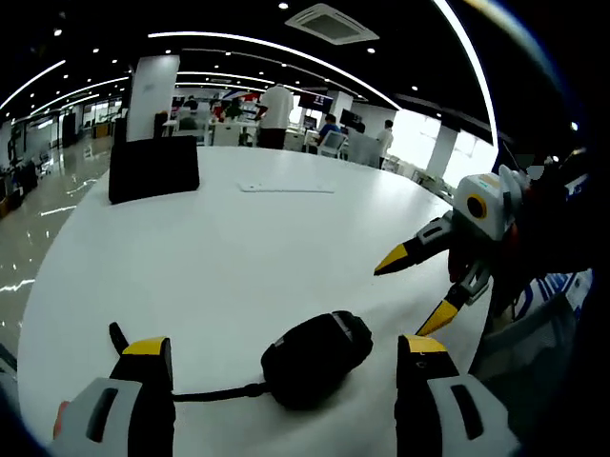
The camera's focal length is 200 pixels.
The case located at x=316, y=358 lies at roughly 12 centimetres from the camera.
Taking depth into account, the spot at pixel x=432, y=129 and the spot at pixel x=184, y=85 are 776 centimetres apart.
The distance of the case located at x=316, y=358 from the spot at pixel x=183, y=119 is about 328 centimetres.
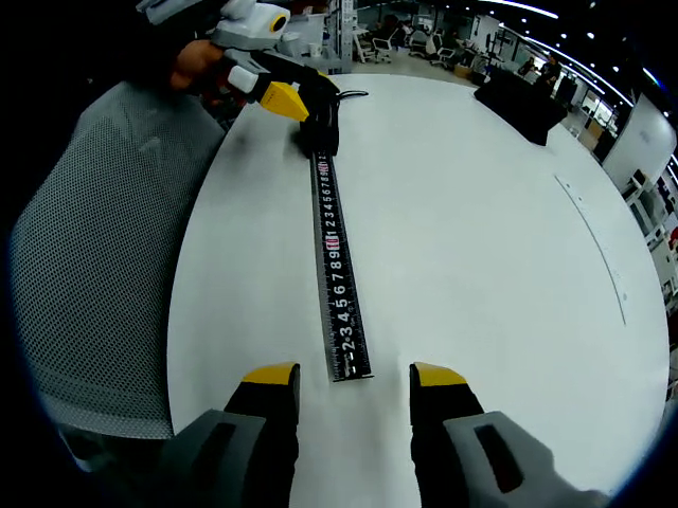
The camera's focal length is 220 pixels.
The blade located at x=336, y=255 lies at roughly 17 centimetres from the camera.
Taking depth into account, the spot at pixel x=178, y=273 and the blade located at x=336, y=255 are 16 centimetres apart.
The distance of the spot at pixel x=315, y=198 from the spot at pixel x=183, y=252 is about 15 centimetres.
